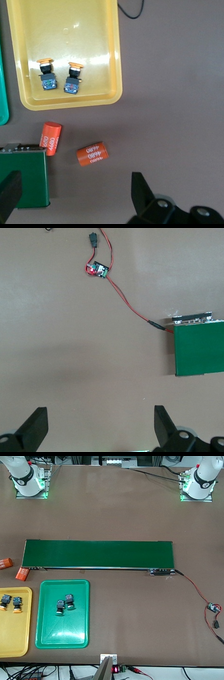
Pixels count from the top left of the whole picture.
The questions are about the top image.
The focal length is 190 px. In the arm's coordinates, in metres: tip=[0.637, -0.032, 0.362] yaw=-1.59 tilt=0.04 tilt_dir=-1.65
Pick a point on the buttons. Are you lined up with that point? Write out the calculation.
Buttons: at (46, 75)
Where the gripper would land: (80, 114)
Offset right in the image ≈ -0.082 m
Offset up in the image ≈ 0.106 m
Image right, in the arm's axes = (cos(yaw), sin(yaw)) = (cos(-1.59), sin(-1.59)) = (-0.019, -1.000)
Image up, in the arm's axes = (-sin(yaw), cos(yaw)) = (1.000, -0.019)
Move = offset right × image right + offset up × image up = -0.082 × (-0.019, -1.000) + 0.106 × (1.000, -0.019) = (0.108, 0.080) m
New position = tip + move = (0.637, -0.032) + (0.108, 0.080) = (0.745, 0.048) m
Length of the move = √(0.108² + 0.080²) = 0.134 m
Lined up (within 0.02 m)? 0.134 ≥ 0.02, so no
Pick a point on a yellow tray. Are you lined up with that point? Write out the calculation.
Yellow tray: at (65, 20)
Where the gripper would land: (80, 114)
Offset right in the image ≈ -0.033 m
Offset up in the image ≈ 0.248 m
Image right, in the arm's axes = (cos(yaw), sin(yaw)) = (cos(-1.59), sin(-1.59)) = (-0.019, -1.000)
Image up, in the arm's axes = (-sin(yaw), cos(yaw)) = (1.000, -0.019)
Move = offset right × image right + offset up × image up = -0.033 × (-0.019, -1.000) + 0.248 × (1.000, -0.019) = (0.249, 0.028) m
New position = tip + move = (0.637, -0.032) + (0.249, 0.028) = (0.886, -0.004) m
Length of the move = √(0.249² + 0.028²) = 0.251 m
Lined up (within 0.02 m)? 0.251 ≥ 0.02, so no
